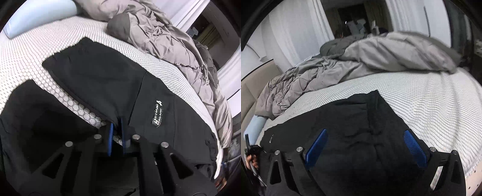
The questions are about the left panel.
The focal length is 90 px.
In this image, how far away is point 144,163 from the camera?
4.9 centimetres

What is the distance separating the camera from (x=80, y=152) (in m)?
0.063

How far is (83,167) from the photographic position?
4.5 centimetres
